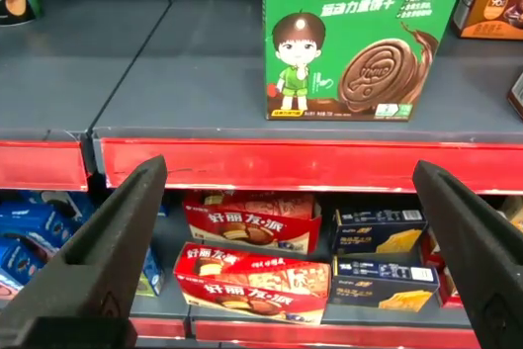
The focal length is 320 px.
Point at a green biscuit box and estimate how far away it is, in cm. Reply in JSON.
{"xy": [351, 48], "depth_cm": 20.7}
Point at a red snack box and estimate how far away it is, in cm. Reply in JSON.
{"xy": [241, 282], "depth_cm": 47.7}
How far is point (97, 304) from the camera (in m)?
0.069
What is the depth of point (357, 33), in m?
0.200
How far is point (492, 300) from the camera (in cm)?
7.9
